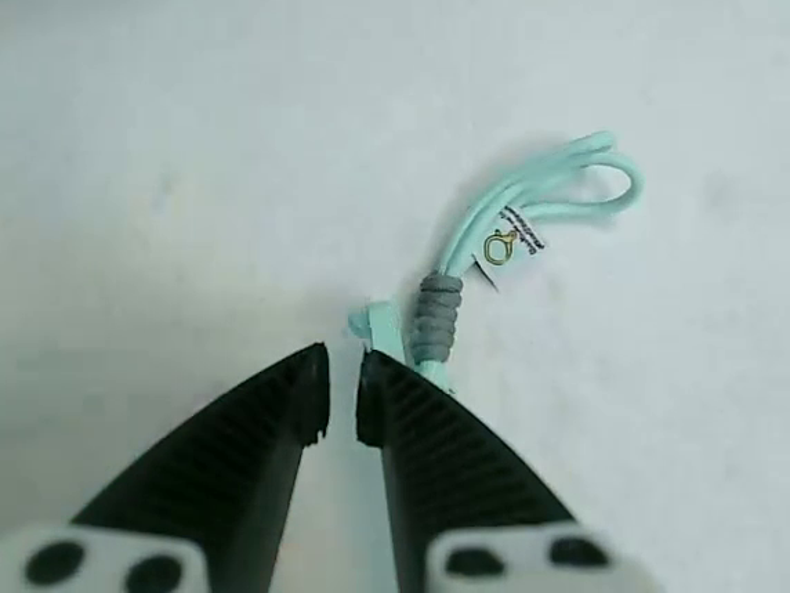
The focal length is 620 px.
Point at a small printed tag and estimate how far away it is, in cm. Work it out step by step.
Pixel: (511, 239)
Edge pixels: (478, 265), (529, 224)
Apparent span = √((529 − 478)² + (265 − 224)²) = 65 px
Real span ≈ 2.7 cm
Depth = focal length × real span / apparent span = 620 × 2.7 / 65 = 25.8 cm
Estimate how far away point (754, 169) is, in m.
0.256
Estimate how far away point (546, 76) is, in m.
0.273
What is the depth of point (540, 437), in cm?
23.7
